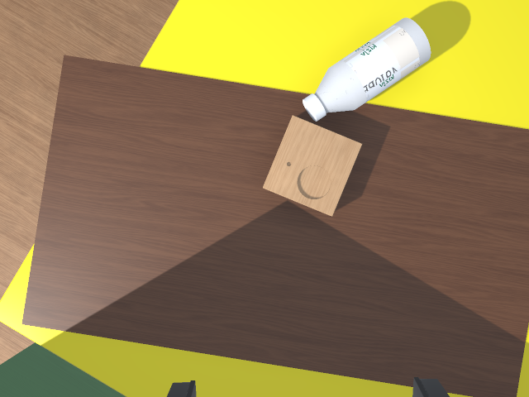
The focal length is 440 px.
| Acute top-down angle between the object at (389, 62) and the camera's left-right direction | 34° |
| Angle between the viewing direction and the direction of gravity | 0° |
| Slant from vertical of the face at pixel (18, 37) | 90° |
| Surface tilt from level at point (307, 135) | 0° |
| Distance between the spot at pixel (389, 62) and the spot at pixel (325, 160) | 12.8 cm |
